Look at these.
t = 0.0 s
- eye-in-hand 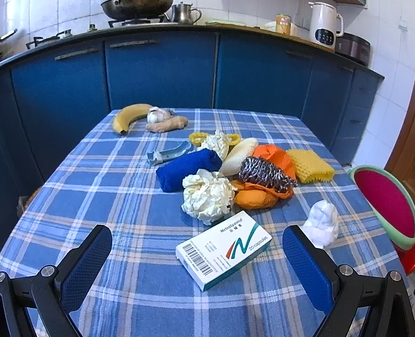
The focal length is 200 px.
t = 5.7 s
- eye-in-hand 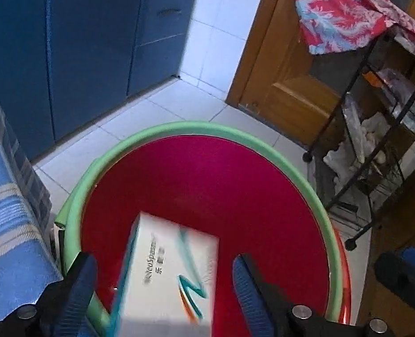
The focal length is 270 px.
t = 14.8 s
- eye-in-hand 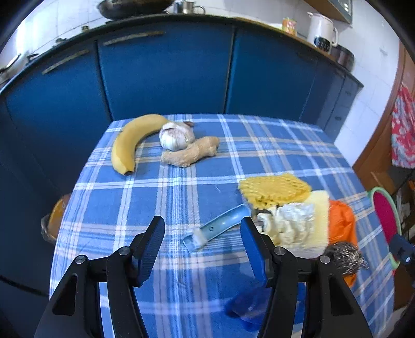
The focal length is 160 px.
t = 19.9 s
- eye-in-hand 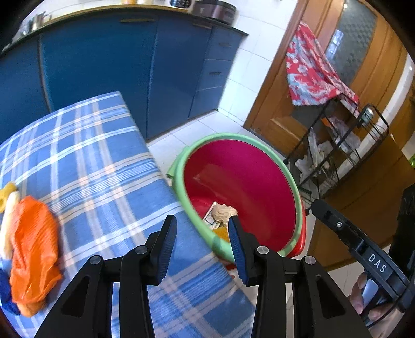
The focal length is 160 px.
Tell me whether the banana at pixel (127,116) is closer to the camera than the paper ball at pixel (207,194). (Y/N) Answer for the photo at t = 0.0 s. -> N
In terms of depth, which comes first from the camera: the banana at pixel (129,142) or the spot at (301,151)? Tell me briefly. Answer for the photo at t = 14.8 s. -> Pretty sure it's the banana at pixel (129,142).
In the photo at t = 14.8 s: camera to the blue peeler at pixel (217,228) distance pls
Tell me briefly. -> Estimated at 166mm.
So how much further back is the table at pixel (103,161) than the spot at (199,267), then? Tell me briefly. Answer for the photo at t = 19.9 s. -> 43mm, approximately.
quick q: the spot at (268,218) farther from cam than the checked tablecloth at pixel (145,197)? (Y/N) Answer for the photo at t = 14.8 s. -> N
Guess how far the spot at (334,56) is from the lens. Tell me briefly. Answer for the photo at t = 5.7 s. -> That's 972mm.
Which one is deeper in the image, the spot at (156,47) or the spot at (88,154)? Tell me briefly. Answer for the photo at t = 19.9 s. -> The spot at (156,47) is the more distant one.
